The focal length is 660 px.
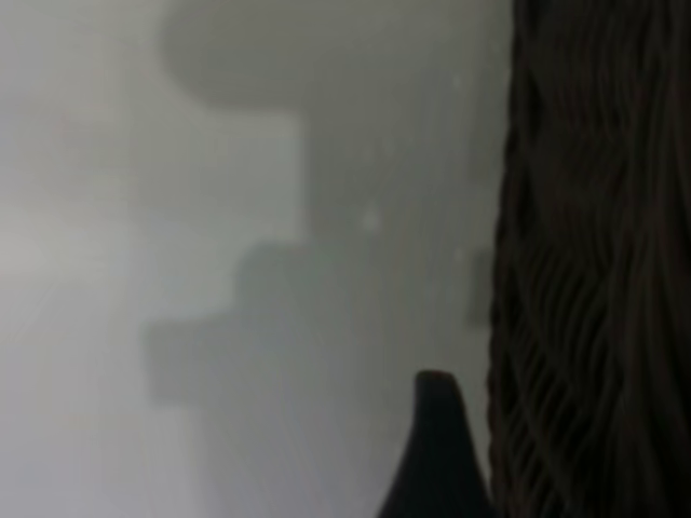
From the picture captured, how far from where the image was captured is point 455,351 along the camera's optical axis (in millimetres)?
192

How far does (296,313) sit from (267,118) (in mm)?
55

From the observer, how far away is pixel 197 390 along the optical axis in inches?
7.51

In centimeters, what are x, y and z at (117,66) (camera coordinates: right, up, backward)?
(-6.1, 5.2, -17.4)

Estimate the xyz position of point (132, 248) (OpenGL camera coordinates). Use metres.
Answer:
(-0.061, 0.005, -0.182)

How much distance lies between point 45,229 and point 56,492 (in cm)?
7.7

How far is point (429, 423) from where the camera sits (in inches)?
4.08

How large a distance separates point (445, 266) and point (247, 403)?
2.74 inches

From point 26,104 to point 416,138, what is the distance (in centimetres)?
10.3

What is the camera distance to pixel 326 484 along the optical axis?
198 millimetres

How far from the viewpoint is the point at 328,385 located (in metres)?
0.193

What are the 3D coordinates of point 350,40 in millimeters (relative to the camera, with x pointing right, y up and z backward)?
(-1, 60, -175)

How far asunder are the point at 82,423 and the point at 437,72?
0.459ft

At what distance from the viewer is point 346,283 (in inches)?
7.37

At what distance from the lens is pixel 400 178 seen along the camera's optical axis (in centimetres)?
18.2

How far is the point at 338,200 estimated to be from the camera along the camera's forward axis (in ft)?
0.600

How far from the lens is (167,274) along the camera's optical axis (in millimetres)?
184
